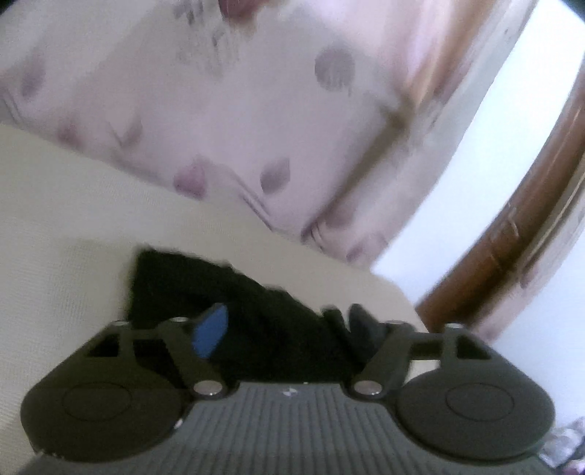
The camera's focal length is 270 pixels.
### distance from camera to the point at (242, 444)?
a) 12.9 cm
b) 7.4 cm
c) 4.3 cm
c

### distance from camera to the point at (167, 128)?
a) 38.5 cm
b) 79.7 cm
a

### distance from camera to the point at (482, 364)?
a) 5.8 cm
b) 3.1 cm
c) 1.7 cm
a

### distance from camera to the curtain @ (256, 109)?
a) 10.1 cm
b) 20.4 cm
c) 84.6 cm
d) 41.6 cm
d

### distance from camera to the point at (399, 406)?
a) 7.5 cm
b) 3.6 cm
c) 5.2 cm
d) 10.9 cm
c

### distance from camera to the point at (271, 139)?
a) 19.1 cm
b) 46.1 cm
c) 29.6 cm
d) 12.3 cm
b

